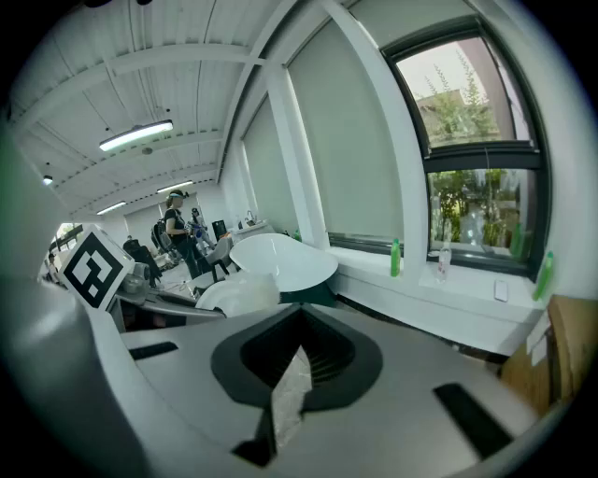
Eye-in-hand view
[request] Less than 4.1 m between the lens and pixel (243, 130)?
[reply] yes
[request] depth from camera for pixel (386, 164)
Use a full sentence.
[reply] Along the camera's viewing axis, pixel (386, 164) is 0.72 m out.
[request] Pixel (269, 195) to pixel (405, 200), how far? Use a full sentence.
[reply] The vector from pixel (269, 195) to pixel (405, 200) has a length of 1.87 m.
